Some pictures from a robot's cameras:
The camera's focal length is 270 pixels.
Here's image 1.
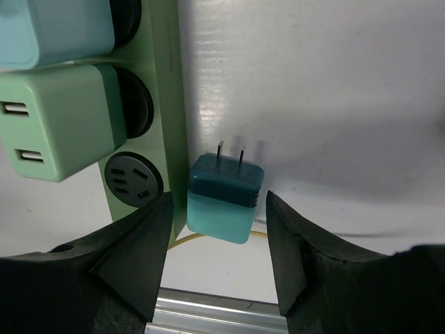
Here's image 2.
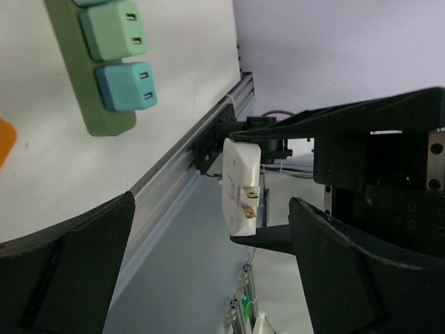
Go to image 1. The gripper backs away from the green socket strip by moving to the right.
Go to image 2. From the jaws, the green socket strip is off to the left as seen in the photo.
